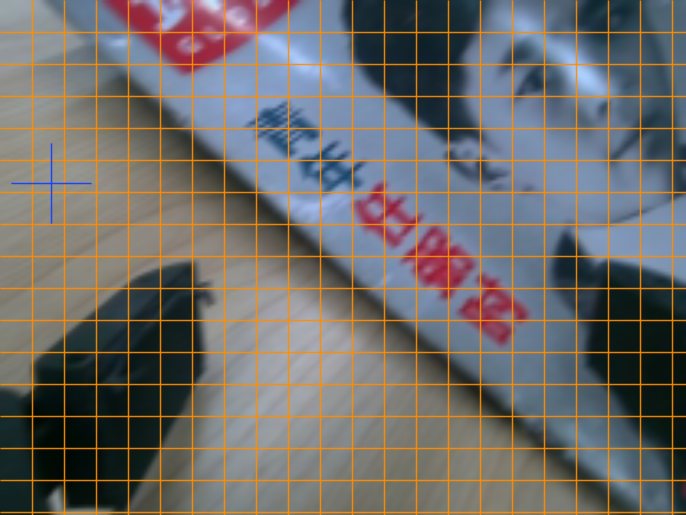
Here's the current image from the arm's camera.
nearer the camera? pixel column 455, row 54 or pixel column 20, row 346 pixel column 20, row 346
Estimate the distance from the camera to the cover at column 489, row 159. about 6.4 inches
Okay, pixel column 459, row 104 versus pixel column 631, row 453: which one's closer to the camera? pixel column 631, row 453
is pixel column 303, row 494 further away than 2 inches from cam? yes
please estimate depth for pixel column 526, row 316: about 5.1 inches
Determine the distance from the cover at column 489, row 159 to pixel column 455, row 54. about 1.7 inches
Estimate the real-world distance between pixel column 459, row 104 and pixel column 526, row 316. about 3.2 inches
